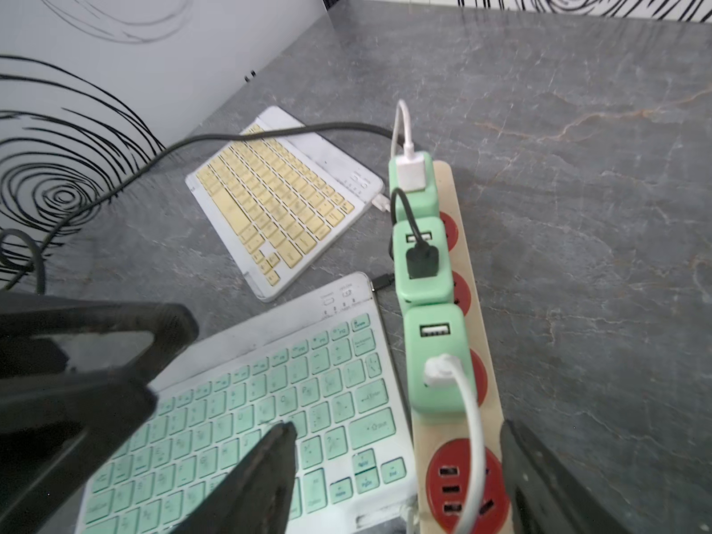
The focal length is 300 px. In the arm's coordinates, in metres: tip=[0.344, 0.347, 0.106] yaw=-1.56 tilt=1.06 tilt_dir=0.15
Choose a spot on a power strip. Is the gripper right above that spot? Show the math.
Power strip: pixel (437, 453)
Spot straight below the gripper: (429, 449)
Gap right in the image ≈ 0.004 m
Gap up in the image ≈ -0.001 m
Image right, in the arm's axes = (cos(yaw), sin(yaw)) = (cos(-1.56), sin(-1.56)) = (0.011, -1.000)
Image up, in the arm's axes = (-sin(yaw), cos(yaw)) = (1.000, 0.011)
Move = gap right × image right + gap up × image up = 0.004 × (0.011, -1.000) + (-0.001) × (1.000, 0.011) = (-0.001, -0.004) m
Goal = tip + move = (0.344, 0.347) + (-0.001, -0.004) = (0.343, 0.343) m
Distance to move = √((-0.001)² + (-0.004)²) = 0.004 m
Lined up (within 0.02 m)? 0.004 < 0.02, so yes
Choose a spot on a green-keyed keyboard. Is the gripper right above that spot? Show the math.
Green-keyed keyboard: pixel (318, 381)
Spot straight below the gripper: (429, 449)
Gap right in the image ≈ -0.081 m
Gap up in the image ≈ 0.041 m
Image right, in the arm's axes = (cos(yaw), sin(yaw)) = (cos(-1.56), sin(-1.56)) = (0.011, -1.000)
Image up, in the arm's axes = (-sin(yaw), cos(yaw)) = (1.000, 0.011)
Move = gap right × image right + gap up × image up = -0.081 × (0.011, -1.000) + 0.041 × (1.000, 0.011) = (0.040, 0.081) m
Goal = tip + move = (0.344, 0.347) + (0.040, 0.081) = (0.384, 0.428) m
Distance to move = √(0.040² + 0.081²) = 0.090 m
Lined up (within 0.02 m)? 0.090 ≥ 0.02, so no
